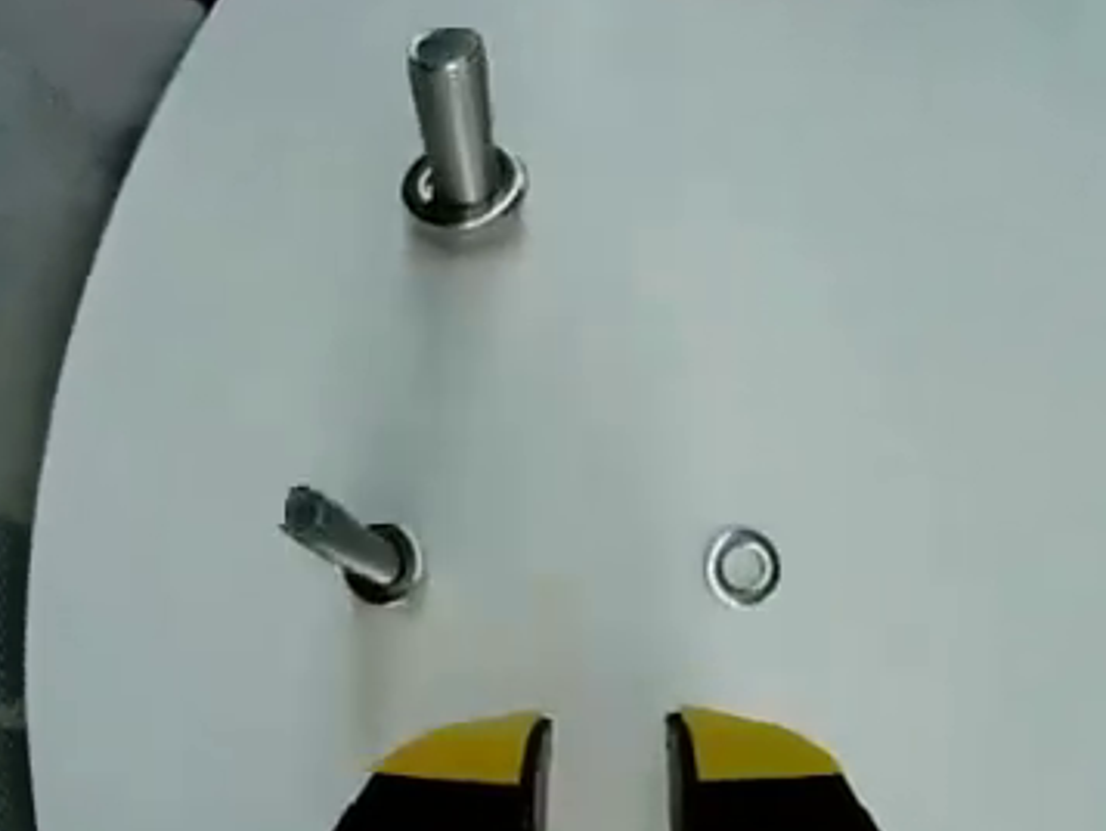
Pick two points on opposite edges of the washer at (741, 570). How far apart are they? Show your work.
Physical span ≈ 2.0 cm
Edges: (741, 528), (741, 606)
Span in pixels = 606 - 528 = 78 px
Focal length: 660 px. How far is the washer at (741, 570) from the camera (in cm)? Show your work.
Depth = focal length * physical span / span in pixels = 660 * 2.0 / 78 = 16.9 cm
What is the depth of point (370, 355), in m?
0.183
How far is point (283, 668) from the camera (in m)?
0.149
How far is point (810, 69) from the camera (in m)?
0.237
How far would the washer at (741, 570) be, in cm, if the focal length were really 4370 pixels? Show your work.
Depth = focal length * physical span / span in pixels = 4370 * 2.0 / 78 = 112.1 cm
